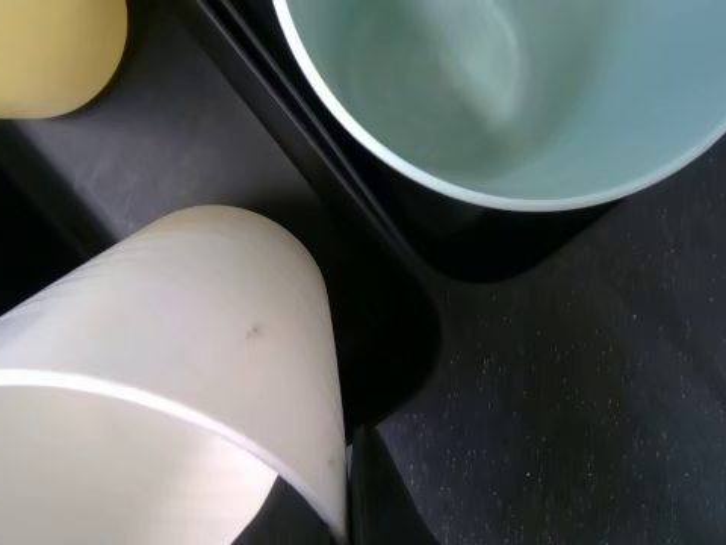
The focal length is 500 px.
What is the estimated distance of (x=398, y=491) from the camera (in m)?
0.072

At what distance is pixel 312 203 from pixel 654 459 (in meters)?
0.143

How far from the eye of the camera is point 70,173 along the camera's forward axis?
14.6cm

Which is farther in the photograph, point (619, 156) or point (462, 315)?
point (462, 315)

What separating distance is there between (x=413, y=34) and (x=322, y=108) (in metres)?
0.034

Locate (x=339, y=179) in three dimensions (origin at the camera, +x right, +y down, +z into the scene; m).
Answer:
(-0.007, -0.028, 0.150)

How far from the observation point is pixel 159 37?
0.464 ft

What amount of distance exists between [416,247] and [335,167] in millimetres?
35

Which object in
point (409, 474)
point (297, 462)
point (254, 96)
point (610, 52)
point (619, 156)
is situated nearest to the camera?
point (297, 462)

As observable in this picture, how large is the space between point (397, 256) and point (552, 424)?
0.078 meters

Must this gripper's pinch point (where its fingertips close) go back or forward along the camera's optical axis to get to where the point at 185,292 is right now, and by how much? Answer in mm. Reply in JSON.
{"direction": "back", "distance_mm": 24}

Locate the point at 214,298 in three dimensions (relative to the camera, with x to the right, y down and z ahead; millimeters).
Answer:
(-24, 4, 78)

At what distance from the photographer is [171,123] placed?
145 mm

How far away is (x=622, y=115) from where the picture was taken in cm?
9.8

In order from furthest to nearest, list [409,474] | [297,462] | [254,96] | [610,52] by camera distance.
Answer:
[409,474], [254,96], [610,52], [297,462]

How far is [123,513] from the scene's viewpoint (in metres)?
0.103

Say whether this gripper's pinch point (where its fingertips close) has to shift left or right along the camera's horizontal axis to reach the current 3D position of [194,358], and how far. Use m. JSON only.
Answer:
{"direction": "left", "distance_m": 0.017}

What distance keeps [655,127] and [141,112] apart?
0.131 m

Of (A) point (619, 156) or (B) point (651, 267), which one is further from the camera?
(B) point (651, 267)

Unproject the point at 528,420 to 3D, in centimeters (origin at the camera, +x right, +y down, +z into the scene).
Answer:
(5.5, 4.9, 16.7)

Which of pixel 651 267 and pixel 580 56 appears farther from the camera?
pixel 651 267

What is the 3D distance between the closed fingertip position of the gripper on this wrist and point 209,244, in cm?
4.6

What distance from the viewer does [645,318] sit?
163 millimetres

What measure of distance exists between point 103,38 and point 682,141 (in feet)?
0.422

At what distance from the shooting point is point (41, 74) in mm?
104

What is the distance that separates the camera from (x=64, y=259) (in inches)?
5.75

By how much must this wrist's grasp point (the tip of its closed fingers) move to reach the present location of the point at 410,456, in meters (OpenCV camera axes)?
(0.020, 0.031, 0.068)
